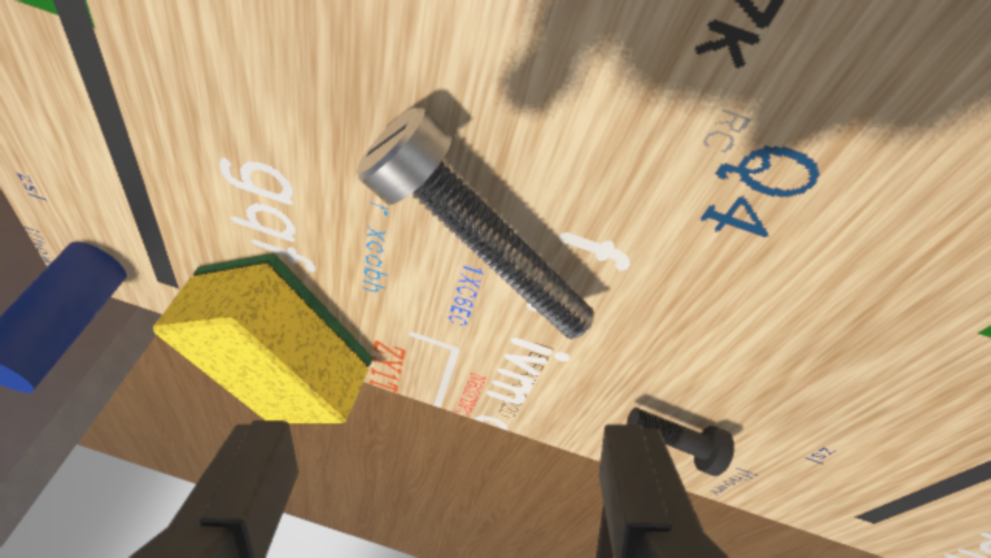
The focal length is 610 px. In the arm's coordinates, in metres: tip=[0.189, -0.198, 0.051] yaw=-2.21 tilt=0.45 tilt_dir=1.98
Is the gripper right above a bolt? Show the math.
Bolt: at (466, 216)
Going straight down, the gripper lands at: (547, 133)
Offset right in the picture: about -0.022 m
Offset up in the picture: about -0.024 m
Picture right, in the arm's axes = (cos(yaw), sin(yaw)) = (cos(-2.21), sin(-2.21)) = (-0.597, -0.803)
Picture up, in the arm's axes = (-sin(yaw), cos(yaw)) = (0.803, -0.597)
Move = offset right * picture right + offset up * picture up = -0.022 * (-0.597, -0.803) + (-0.024) * (0.803, -0.597) = (-0.006, 0.032) m
Goal = tip + move = (0.189, -0.198) + (-0.006, 0.032) = (0.183, -0.166) m
Length of the move = sqrt((-0.006)^2 + 0.032^2) = 0.033 m
Lined up (within 0.02 m)? 0.033 >= 0.02, so no
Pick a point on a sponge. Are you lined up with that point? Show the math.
Sponge: at (267, 340)
Going straight down, the gripper lands at: (547, 133)
Offset right in the picture: about -0.112 m
Offset up in the picture: about -0.106 m
Picture right, in the arm's axes = (cos(yaw), sin(yaw)) = (cos(-2.21), sin(-2.21)) = (-0.597, -0.803)
Picture up, in the arm's axes = (-sin(yaw), cos(yaw)) = (0.803, -0.597)
Move = offset right * picture right + offset up * picture up = -0.112 * (-0.597, -0.803) + (-0.106) * (0.803, -0.597) = (-0.018, 0.153) m
Goal = tip + move = (0.189, -0.198) + (-0.018, 0.153) = (0.171, -0.045) m
Length of the move = sqrt((-0.018)^2 + 0.153^2) = 0.154 m
Lined up (within 0.02 m)? 0.154 >= 0.02, so no
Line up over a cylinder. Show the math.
Cylinder: at (54, 313)
Going straight down, the gripper lands at: (547, 133)
Offset right in the picture: about -0.225 m
Offset up in the picture: about -0.117 m
Picture right, in the arm's axes = (cos(yaw), sin(yaw)) = (cos(-2.21), sin(-2.21)) = (-0.597, -0.803)
Picture up, in the arm's axes = (-sin(yaw), cos(yaw)) = (0.803, -0.597)
Move = offset right * picture right + offset up * picture up = -0.225 * (-0.597, -0.803) + (-0.117) * (0.803, -0.597) = (0.040, 0.251) m
Goal = tip + move = (0.189, -0.198) + (0.040, 0.251) = (0.229, 0.053) m
Length of the move = sqrt(0.040^2 + 0.251^2) = 0.254 m
Lined up already (within 0.02 m)? 0.254 >= 0.02, so no
